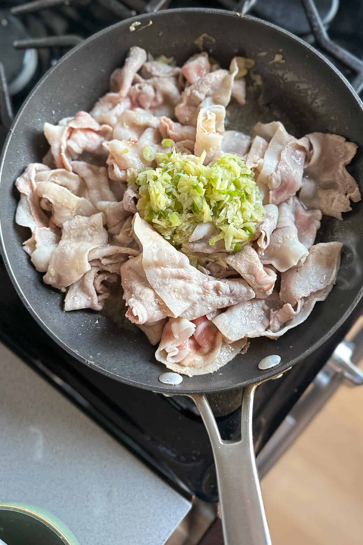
> Could you tell me how far apart the curled meat slice near <184, 278> and the green scallion and ginger mixture near <201, 199> really are? Measure in centimeters.
About 5.8 cm apart.
> Can you estimate how wide the green scallion and ginger mixture actually is? Measure in centimeters.
That'd be about 9.1 cm.
> What's the distance to the green scallion and ginger mixture from the camera position? Measure in centimeters.
About 45.2 cm.
> Work out how far the curled meat slice near <184, 278> is from the camera's viewpoint. Measure in centimeters.
Its depth is about 45.9 cm.
